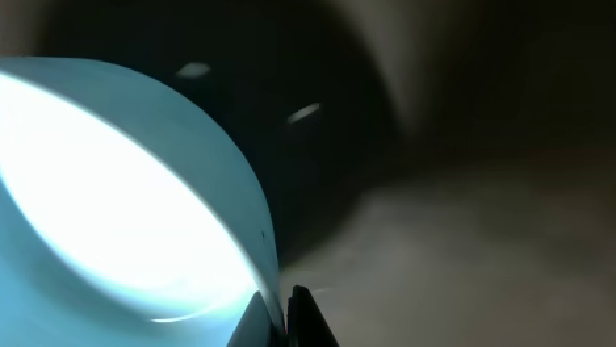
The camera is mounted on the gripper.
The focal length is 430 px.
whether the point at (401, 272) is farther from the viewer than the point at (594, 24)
Yes
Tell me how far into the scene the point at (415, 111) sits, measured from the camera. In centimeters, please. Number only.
9.8
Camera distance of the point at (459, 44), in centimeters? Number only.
9.0
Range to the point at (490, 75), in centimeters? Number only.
9.1
